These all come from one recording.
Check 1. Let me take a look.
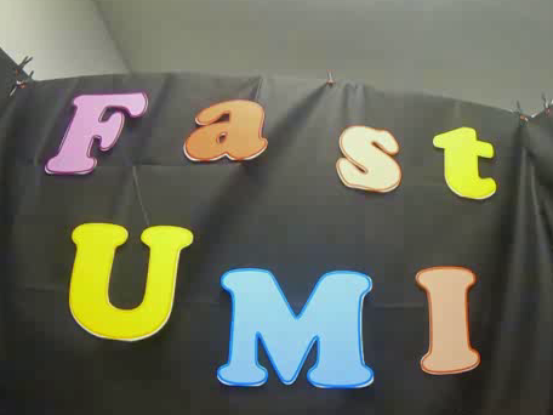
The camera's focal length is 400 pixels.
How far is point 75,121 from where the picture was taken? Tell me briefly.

Somewhere near 1.24 m.

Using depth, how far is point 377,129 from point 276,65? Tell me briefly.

Roughly 2.26 m in a straight line.

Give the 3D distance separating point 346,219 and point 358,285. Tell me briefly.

Around 0.22 m.

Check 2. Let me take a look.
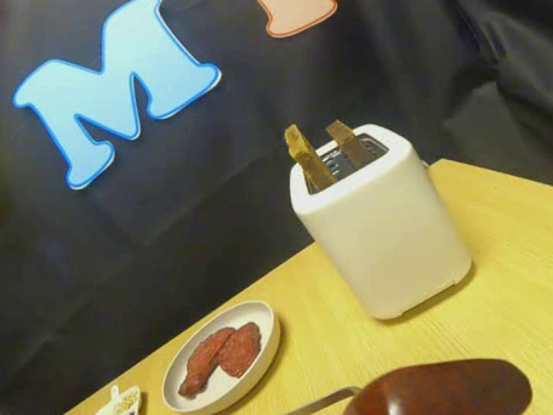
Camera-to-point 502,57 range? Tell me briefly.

Maybe 0.64 m.

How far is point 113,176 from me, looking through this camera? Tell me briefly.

About 0.73 m.

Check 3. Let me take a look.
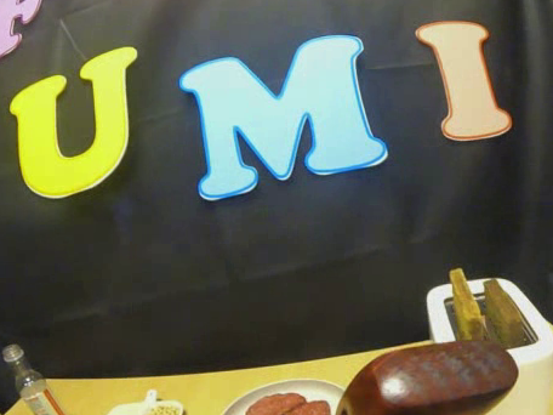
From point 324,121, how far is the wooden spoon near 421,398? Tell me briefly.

It comes to 0.74 m.

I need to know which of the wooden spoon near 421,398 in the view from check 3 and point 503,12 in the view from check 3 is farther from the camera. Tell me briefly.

Point 503,12 in the view from check 3 is further.

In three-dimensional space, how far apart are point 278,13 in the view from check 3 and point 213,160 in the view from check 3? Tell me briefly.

Roughly 0.39 m in a straight line.

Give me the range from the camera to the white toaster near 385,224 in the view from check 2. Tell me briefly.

About 0.31 m from the camera.

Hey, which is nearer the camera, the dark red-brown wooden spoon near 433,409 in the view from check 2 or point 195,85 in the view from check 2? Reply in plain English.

the dark red-brown wooden spoon near 433,409 in the view from check 2

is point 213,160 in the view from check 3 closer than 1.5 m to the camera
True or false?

True

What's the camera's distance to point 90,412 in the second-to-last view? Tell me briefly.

Maybe 0.65 m.

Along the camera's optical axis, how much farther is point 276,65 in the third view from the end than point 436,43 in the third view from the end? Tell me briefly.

About 0.69 m.

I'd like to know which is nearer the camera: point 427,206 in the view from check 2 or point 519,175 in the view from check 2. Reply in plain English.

Point 427,206 in the view from check 2, by the look of it.

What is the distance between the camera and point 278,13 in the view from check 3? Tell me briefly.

I'd say 0.76 m.

